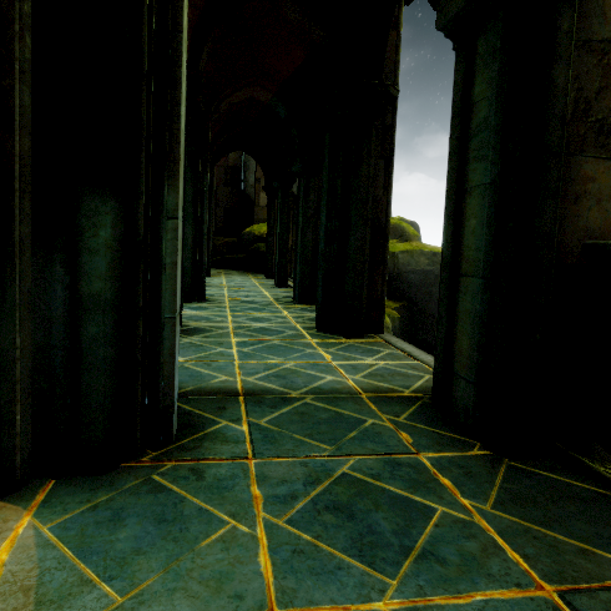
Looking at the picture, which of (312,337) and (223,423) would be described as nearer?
(223,423)

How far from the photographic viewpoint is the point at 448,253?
10.2ft

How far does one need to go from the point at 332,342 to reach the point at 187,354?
1.92 metres

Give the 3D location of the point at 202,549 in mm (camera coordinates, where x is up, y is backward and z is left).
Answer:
(-972, -1663, 422)

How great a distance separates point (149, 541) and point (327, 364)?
9.16 feet

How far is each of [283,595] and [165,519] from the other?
63cm

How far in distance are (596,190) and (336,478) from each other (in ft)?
7.53

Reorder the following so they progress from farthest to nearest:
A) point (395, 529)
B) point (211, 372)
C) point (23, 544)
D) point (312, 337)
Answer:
1. point (312, 337)
2. point (211, 372)
3. point (395, 529)
4. point (23, 544)

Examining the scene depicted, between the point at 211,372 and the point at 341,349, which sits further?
the point at 341,349

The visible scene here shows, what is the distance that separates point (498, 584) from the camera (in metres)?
1.66

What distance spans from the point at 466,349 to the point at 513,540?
1276 millimetres

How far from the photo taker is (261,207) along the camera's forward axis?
19596mm

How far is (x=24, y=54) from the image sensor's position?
63.8 inches

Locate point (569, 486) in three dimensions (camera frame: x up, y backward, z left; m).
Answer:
(-0.96, -2.36, -1.40)

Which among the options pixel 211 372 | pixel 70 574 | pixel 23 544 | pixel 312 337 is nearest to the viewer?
pixel 70 574

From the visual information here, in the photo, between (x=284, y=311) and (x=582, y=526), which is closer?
(x=582, y=526)

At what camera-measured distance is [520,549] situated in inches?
72.9

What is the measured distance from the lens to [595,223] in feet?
8.40

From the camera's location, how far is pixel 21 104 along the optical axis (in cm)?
163

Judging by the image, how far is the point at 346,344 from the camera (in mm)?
5219

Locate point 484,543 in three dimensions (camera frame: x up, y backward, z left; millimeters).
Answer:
(-1001, -1868, -749)

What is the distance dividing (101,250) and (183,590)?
1.46 m

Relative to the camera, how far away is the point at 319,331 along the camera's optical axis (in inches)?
229
